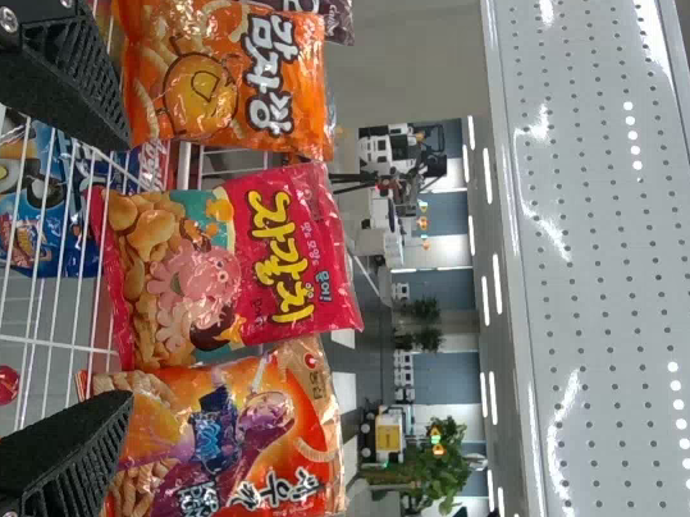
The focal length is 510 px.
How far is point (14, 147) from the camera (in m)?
0.469
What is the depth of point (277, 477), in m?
0.440
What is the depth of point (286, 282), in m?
0.471
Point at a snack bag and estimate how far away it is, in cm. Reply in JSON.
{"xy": [225, 73], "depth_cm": 47.8}
